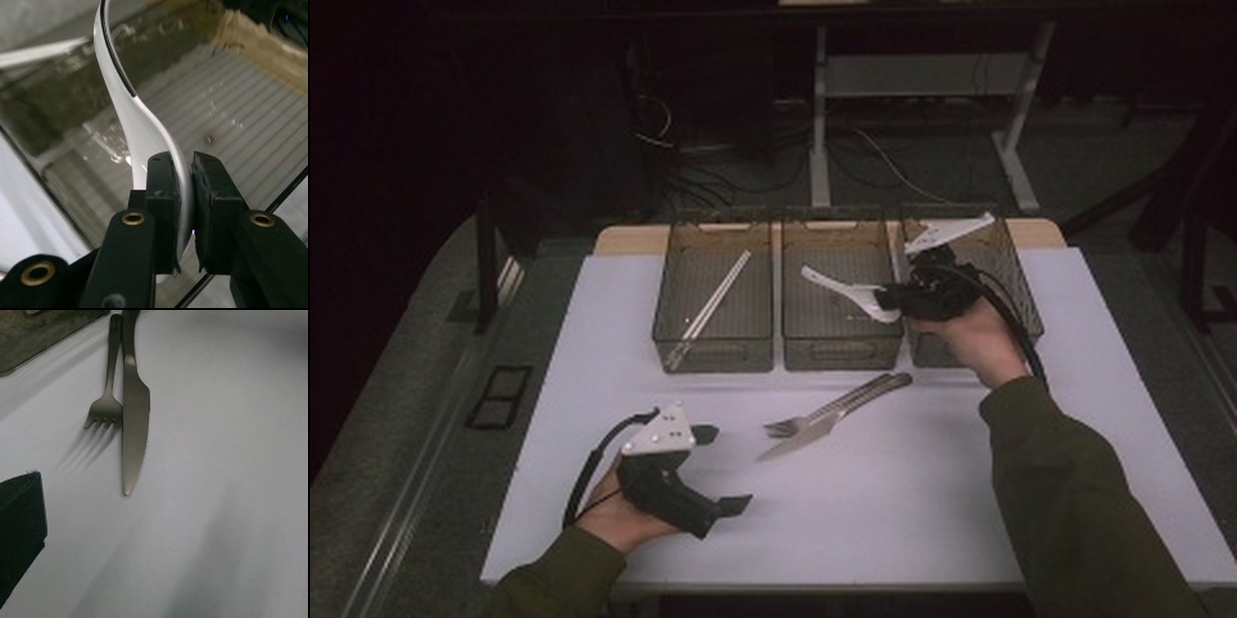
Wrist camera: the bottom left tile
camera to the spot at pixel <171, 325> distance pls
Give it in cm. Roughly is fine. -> about 28 centimetres
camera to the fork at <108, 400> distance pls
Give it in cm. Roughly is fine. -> about 20 centimetres
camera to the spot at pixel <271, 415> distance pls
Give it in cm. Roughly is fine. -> about 21 centimetres
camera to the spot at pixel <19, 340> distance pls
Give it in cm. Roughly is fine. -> about 20 centimetres
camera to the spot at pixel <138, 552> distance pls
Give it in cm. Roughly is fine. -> about 14 centimetres
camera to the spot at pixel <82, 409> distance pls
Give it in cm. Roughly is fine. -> about 19 centimetres
